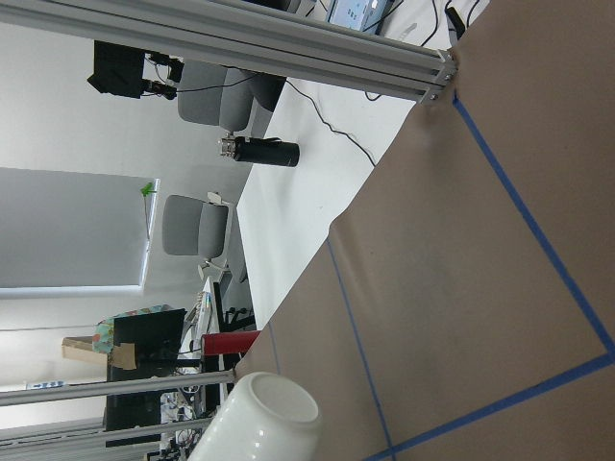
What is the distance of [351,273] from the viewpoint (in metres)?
0.806

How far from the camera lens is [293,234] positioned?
1318 millimetres

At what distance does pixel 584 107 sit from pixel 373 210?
0.368 metres

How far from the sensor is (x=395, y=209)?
0.689 meters

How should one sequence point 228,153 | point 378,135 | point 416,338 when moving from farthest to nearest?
point 228,153 → point 378,135 → point 416,338

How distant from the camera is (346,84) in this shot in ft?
1.798

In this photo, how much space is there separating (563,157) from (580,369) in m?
0.204

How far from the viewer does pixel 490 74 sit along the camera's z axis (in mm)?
525

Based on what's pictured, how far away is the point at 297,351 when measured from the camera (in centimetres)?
101.9

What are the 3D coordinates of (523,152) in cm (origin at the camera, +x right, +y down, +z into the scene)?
(23.3, -8.4, 48.2)

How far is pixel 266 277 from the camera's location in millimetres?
1526

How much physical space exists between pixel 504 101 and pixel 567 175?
12.1 centimetres

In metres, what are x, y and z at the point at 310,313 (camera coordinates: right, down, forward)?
(0.005, 0.183, 0.960)

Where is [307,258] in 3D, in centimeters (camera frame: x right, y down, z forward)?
(-0.2, 8.2, 122.2)

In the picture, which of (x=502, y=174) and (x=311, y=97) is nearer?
(x=502, y=174)

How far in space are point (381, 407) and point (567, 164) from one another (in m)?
0.464

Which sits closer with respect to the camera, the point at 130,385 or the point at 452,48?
the point at 452,48

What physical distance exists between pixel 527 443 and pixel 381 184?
1.339 ft

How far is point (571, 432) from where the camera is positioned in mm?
425

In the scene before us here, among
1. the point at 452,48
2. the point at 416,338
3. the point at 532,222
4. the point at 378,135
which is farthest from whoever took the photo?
the point at 378,135

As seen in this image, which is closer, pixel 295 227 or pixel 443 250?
pixel 443 250

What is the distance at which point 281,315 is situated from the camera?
3.668 ft

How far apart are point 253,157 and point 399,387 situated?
0.784m
